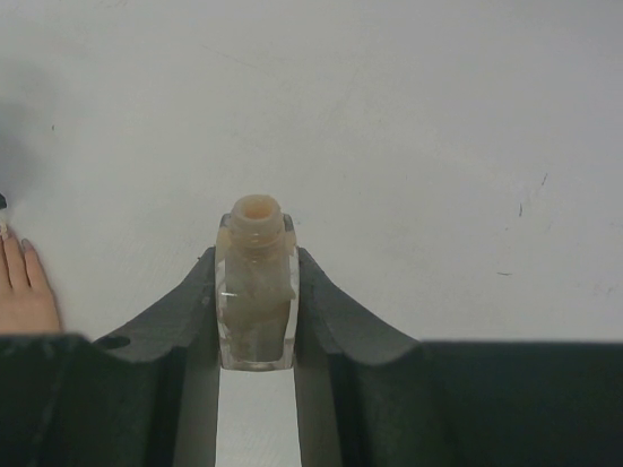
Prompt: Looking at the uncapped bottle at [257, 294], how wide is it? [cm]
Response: 2 centimeters

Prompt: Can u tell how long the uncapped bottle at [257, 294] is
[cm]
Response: 5 centimeters

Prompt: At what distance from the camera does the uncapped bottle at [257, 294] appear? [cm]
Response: 11 centimeters

